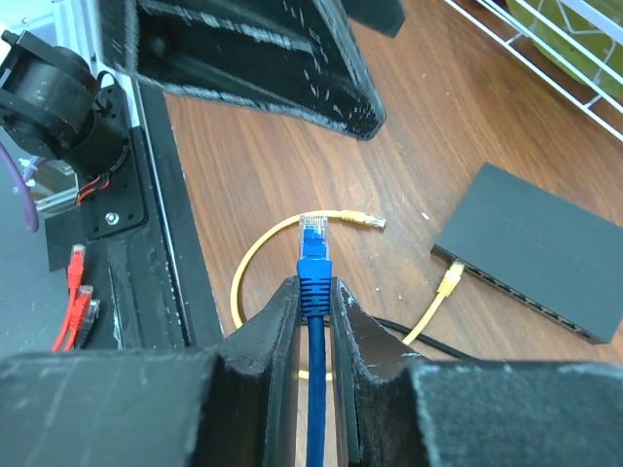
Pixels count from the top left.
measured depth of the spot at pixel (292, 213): 39.9 cm.
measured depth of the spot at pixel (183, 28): 10.7 cm.
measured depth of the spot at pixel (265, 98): 12.2 cm.
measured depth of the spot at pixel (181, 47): 11.3 cm.
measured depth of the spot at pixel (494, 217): 34.7 cm.
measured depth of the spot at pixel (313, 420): 13.1 cm.
